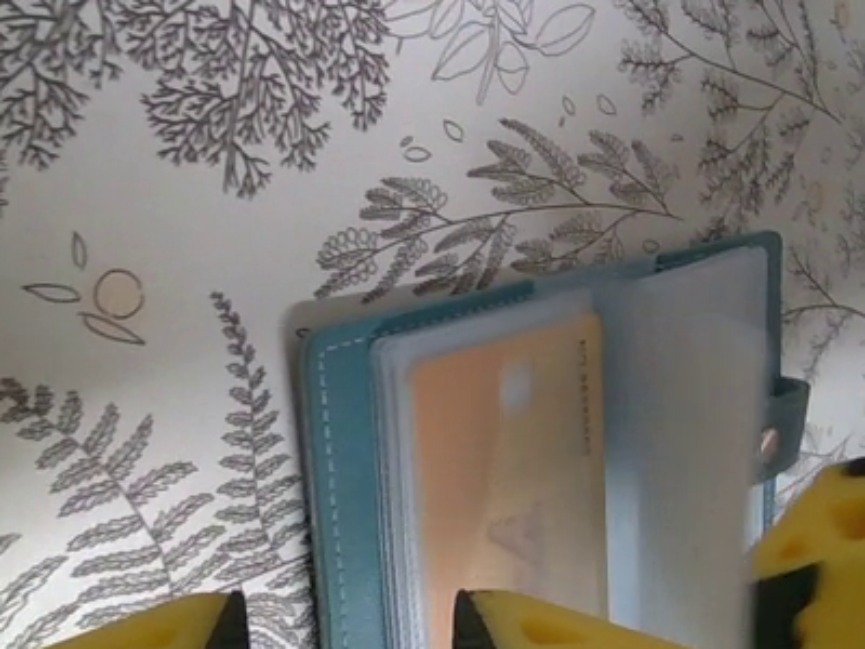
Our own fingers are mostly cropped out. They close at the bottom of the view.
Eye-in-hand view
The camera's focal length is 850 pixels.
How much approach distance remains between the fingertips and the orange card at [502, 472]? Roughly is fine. About 0.06 m, forward only.
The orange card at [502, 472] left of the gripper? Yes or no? No.
